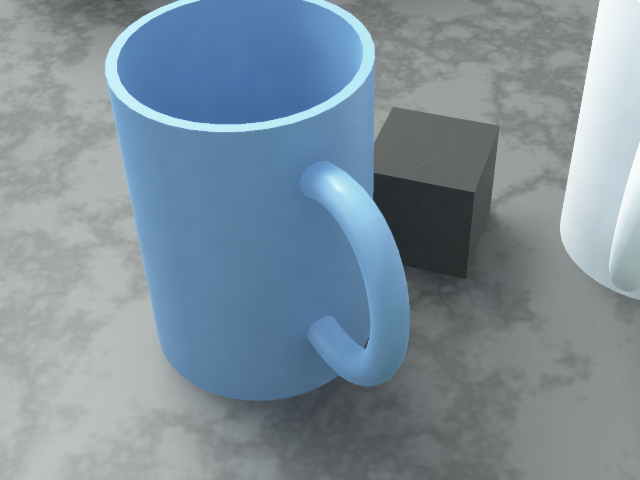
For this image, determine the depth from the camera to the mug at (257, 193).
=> 24.4 cm
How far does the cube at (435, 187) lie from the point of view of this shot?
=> 31.3 cm
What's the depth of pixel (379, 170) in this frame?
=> 31.9 cm
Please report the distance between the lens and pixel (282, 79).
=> 29.9 cm
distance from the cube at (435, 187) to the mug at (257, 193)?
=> 8.6 cm
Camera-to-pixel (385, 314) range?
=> 23.7 cm
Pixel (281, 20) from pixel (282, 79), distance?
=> 2.0 cm
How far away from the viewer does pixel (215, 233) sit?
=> 25.4 cm
